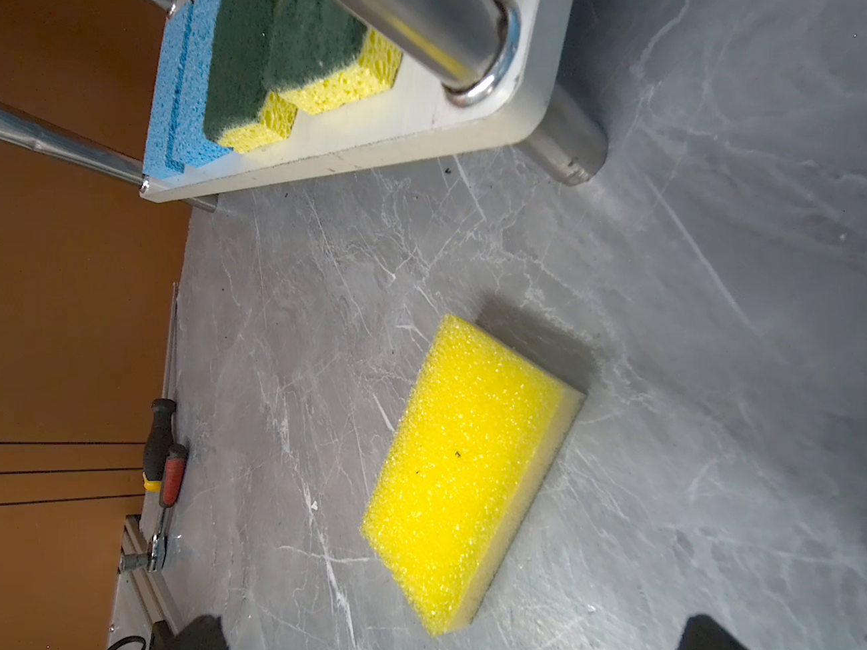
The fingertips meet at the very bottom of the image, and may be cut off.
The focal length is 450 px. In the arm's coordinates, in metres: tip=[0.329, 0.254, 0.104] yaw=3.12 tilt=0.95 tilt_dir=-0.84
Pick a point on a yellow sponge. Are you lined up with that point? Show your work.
Yellow sponge: at (488, 416)
Where the gripper would land if it went straight down: (627, 566)
Error right in the picture ≈ -0.043 m
Error up in the picture ≈ 0.052 m
Picture right, in the arm's axes = (cos(yaw), sin(yaw)) = (cos(3.12), sin(3.12)) = (-1.000, 0.022)
Picture up, in the arm's axes = (-sin(yaw), cos(yaw)) = (-0.022, -1.000)
Move = error right × picture right + error up × picture up = -0.043 × (-1.000, 0.022) + 0.052 × (-0.022, -1.000) = (0.042, -0.053) m
Goal = tip + move = (0.329, 0.254) + (0.042, -0.053) = (0.371, 0.201) m
Distance to move = √(0.042² + (-0.053)²) = 0.068 m
Lined up (within 0.02 m)? 0.068 ≥ 0.02, so no
